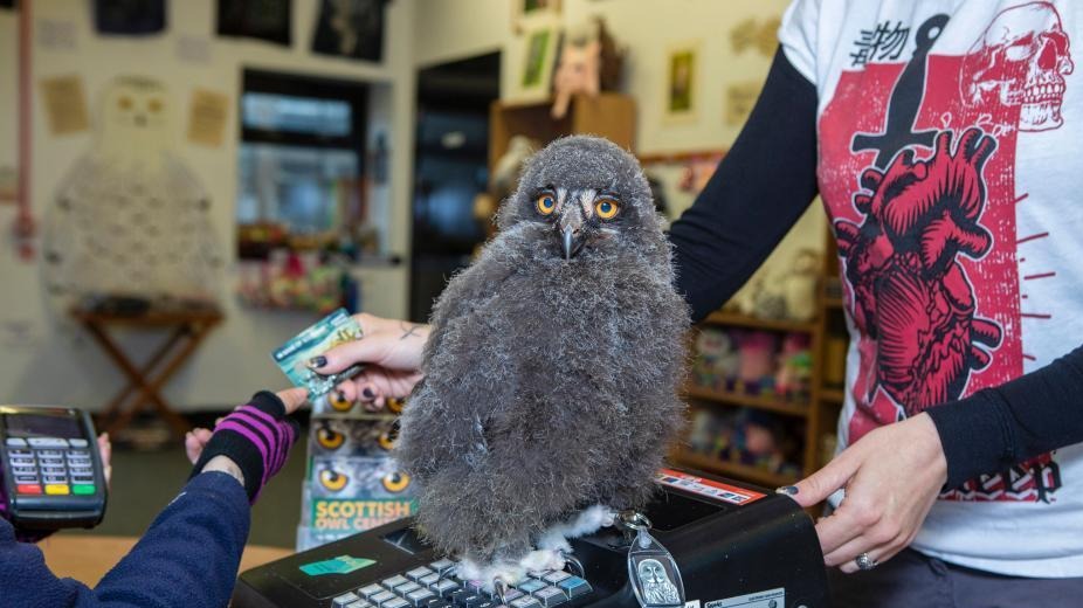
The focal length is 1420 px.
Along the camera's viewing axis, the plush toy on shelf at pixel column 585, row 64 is 3.5 metres out.
